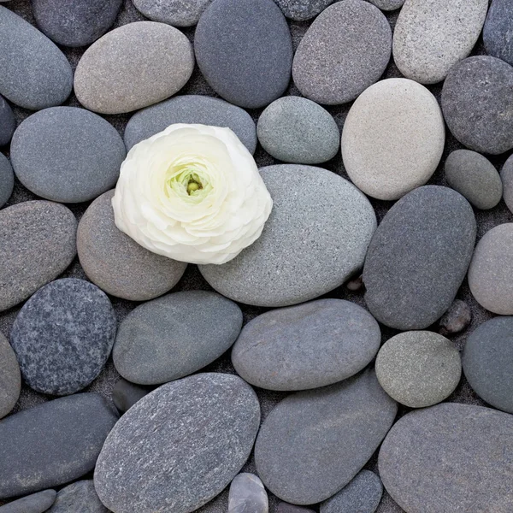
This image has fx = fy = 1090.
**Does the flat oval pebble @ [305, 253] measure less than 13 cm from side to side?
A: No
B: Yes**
B: Yes

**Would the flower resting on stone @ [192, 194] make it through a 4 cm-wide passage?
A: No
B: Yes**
A: No

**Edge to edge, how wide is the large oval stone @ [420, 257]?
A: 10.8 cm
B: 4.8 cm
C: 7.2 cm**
B: 4.8 cm

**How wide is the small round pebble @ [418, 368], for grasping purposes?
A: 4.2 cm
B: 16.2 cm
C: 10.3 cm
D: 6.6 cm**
A: 4.2 cm

